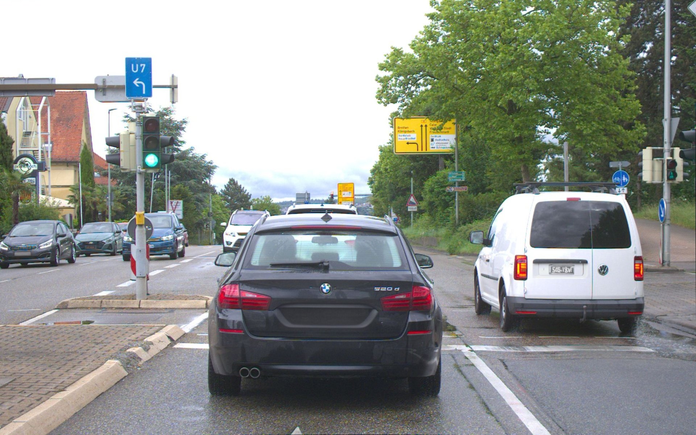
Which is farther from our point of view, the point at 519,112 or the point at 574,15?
the point at 519,112

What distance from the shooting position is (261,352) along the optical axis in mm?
8829

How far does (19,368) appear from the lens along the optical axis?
10.8 metres

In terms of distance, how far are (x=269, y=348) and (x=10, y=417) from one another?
1.82m

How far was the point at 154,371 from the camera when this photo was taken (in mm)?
11553

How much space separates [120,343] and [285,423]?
4635mm

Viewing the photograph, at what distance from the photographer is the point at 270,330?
8.81 metres

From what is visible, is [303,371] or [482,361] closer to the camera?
[303,371]

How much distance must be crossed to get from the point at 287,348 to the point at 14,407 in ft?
6.47

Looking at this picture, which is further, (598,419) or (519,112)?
(519,112)

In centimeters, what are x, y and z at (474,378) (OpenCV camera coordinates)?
(117, 150, 1128)

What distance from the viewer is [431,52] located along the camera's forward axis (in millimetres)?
51270

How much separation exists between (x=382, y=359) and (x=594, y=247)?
6715mm

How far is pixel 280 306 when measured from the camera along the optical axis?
8.85 meters

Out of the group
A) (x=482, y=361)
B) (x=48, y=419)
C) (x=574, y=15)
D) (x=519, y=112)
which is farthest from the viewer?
(x=519, y=112)

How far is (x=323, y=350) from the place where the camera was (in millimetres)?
8698

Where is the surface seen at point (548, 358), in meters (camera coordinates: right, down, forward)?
(2.11, 1.50, 12.89)

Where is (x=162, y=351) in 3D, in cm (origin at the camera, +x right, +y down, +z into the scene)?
(-188, 140, 1274)

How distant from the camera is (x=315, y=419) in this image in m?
8.94

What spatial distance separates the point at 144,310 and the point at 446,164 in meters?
52.3

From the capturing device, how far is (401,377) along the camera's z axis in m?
8.73

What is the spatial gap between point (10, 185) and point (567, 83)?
953 inches

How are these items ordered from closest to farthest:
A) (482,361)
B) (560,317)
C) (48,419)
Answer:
(48,419)
(482,361)
(560,317)
